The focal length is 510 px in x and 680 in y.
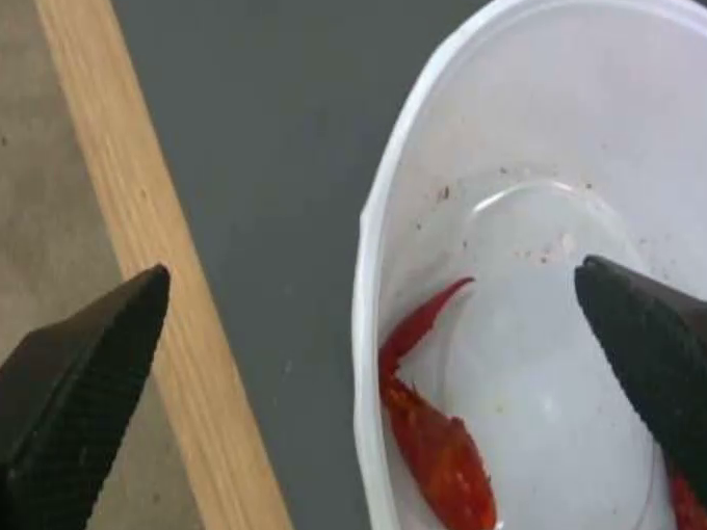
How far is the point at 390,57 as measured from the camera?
0.276 metres

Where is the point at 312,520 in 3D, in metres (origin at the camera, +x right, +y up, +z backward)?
(-0.018, -0.081, -0.218)

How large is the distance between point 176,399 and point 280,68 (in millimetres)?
133

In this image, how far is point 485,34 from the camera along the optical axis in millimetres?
183

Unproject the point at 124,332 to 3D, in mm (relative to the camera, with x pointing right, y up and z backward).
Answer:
(-45, -10, -97)

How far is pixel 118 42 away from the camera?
0.785 ft

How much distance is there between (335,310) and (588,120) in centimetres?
14.2

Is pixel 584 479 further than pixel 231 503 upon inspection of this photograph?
Yes

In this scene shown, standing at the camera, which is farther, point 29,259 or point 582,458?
point 29,259

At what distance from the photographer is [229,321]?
0.741 feet

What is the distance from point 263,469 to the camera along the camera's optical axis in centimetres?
21.8

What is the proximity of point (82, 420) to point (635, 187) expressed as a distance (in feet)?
0.895

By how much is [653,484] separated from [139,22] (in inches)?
12.10

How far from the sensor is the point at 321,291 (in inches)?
9.40

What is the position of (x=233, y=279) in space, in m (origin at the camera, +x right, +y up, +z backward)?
(-0.055, -0.005, -0.230)

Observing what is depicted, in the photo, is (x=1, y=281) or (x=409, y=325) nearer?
(x=409, y=325)

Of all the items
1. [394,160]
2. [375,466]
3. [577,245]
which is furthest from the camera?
[577,245]

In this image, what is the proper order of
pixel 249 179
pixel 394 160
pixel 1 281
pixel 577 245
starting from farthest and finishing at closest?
pixel 1 281 → pixel 577 245 → pixel 249 179 → pixel 394 160

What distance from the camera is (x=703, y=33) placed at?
208mm

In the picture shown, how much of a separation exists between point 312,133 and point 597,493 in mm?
190

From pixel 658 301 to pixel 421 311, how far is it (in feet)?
0.456

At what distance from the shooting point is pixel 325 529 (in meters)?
0.219

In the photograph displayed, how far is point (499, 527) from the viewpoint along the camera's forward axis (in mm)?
236
